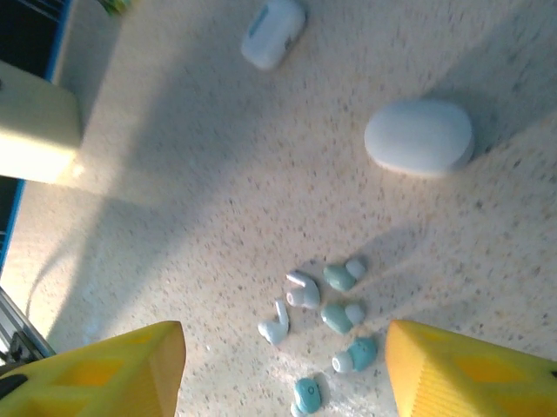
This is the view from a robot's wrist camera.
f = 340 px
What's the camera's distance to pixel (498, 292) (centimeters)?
~17.6cm
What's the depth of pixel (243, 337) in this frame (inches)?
~10.6in
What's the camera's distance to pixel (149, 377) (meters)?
~0.071m
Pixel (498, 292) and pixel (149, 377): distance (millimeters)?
~176mm
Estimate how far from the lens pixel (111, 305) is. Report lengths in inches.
~15.2in
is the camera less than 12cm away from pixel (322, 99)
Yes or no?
No
